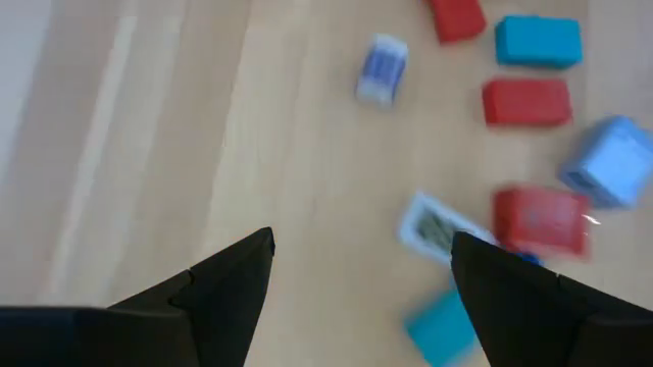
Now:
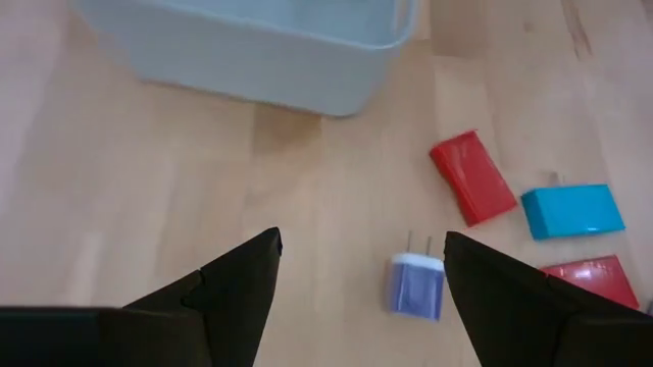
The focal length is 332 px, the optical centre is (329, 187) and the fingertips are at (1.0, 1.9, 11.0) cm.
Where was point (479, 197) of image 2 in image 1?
[452, 14]
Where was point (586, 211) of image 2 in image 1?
[550, 41]
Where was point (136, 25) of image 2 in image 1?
out of view
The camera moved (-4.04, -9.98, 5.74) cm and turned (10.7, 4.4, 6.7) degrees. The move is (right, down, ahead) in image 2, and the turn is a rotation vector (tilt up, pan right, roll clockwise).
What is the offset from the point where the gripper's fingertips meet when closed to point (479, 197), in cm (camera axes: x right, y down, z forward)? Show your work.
Same point in image 1: (452, 14)
Lens distortion: small
Corrected for the turn = (452, 14) rotated by (-10.7, -4.4, -6.7) degrees = (400, 79)
Disparity in y = 79 - 197 = -118 px
Pixels from centre = 79 - 187 = -108 px
Depth = (focal length * move down - pixels from centre * move ahead) / disparity = (332 * (-9.98) - (-108) * 5.74) / (-118) = (-3313.36 - (-619.92)) / (-118) = -2693.44 / (-118) = 22.8 cm
Right of the camera = (x - centre x) * depth / focal length = (479 - 329) * 22.8 / 332 = 10.3 cm
Down from the camera = (y - centre y) * depth / focal length = (197 - 187) * 22.8 / 332 = 0.7 cm
From the fingertips = (right, down, depth) - fingertips = (10.3, 0.7, 22.8) - (1.0, 1.9, 11.0) = (9.3, -1.2, 11.8) cm
Is that point where the fingertips would close? no
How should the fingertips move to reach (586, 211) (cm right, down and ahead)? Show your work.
Same point in image 1: (550, 41)
Lens distortion: small
Corrected for the turn = (550, 41) rotated by (-10.7, -4.4, -6.7) degrees = (489, 94)
Disparity in y = 94 - 211 = -117 px
Pixels from centre = 94 - 187 = -93 px
Depth = (focal length * move down - pixels from centre * move ahead) / disparity = (332 * (-9.98) - (-93) * 5.74) / (-117) = (-3313.36 - (-533.82)) / (-117) = -2779.54 / (-117) = 23.8 cm
Right of the camera: about 18.7 cm
Down from the camera: about 1.8 cm
From the fingertips = (right, down, depth) - fingertips = (18.7, 1.8, 23.8) - (1.0, 1.9, 11.0) = (17.7, -0.1, 12.8) cm
Is that point where the fingertips would close? no
